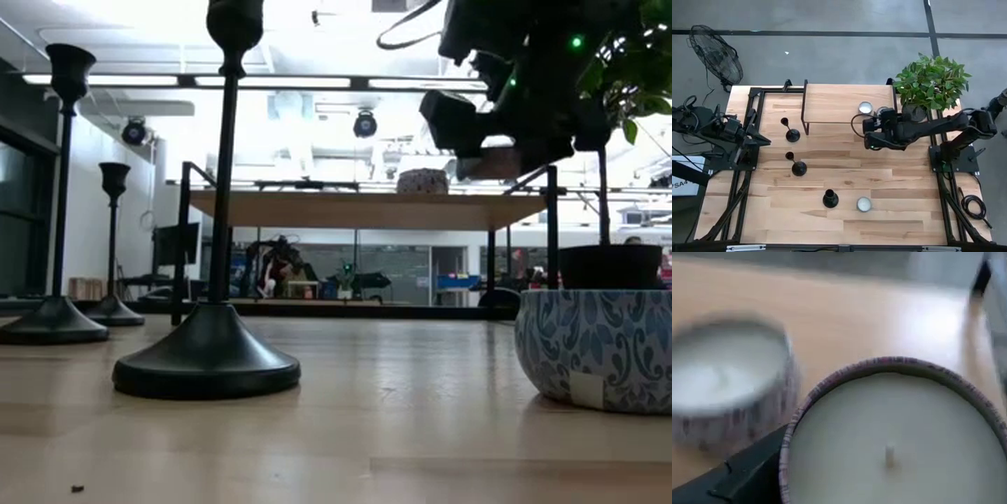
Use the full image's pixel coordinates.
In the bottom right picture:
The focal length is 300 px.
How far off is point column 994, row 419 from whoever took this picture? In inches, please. 3.0 in
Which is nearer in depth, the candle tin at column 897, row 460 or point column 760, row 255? The candle tin at column 897, row 460
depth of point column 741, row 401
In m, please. 0.117 m
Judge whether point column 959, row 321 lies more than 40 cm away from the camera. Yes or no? No
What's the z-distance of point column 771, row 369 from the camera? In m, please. 0.129 m
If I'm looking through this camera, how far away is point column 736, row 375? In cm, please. 12.8 cm
